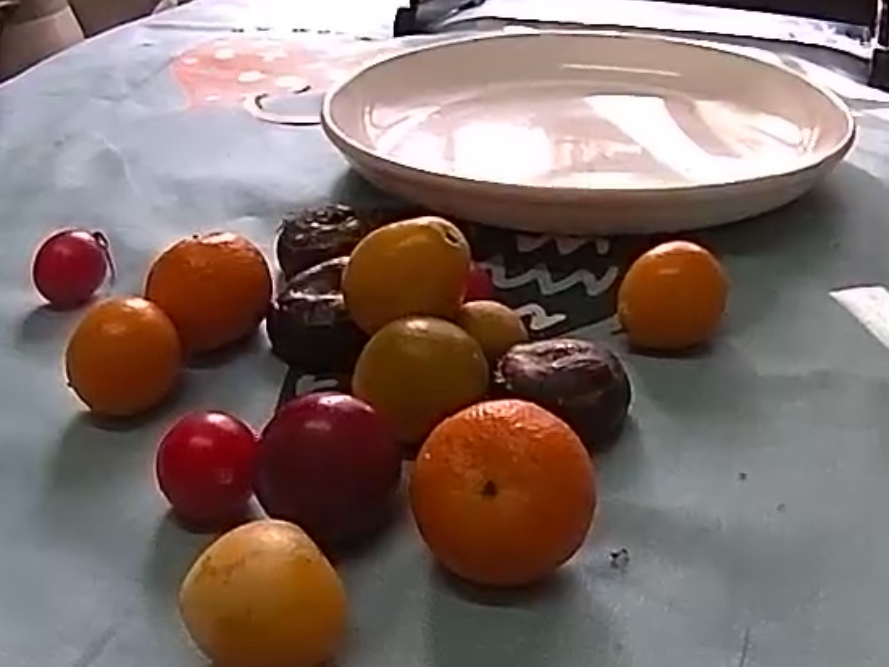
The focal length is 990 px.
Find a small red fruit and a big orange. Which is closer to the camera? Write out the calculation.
Small red fruit: at (204, 467), depth ~ 25.4 cm
Big orange: at (504, 488), depth ~ 22.8 cm
Comparison: 22.8 < 25.4
Answer: big orange
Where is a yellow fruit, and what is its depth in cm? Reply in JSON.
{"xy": [263, 601], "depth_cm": 20.5}
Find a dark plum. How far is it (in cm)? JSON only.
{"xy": [331, 448], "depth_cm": 24.5}
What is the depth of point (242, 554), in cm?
20.8
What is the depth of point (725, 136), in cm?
49.7
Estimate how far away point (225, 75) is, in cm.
58.0
